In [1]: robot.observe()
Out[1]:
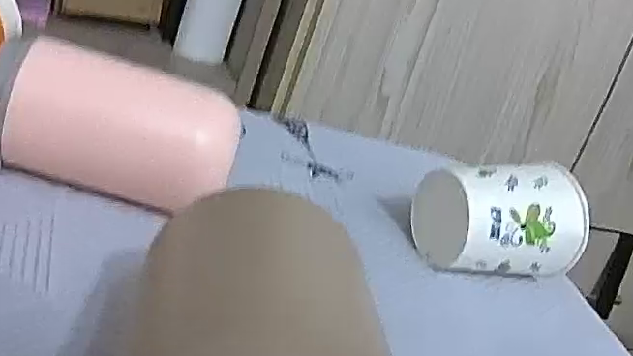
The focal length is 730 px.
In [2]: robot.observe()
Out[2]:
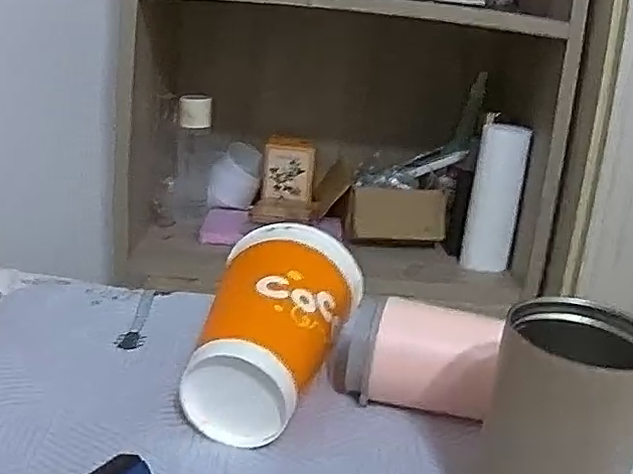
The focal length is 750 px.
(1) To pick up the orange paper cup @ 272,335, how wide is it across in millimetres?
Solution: 73 mm
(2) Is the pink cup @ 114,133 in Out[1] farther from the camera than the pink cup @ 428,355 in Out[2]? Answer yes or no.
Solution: No
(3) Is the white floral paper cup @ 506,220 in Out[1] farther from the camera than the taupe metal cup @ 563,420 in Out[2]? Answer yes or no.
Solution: Yes
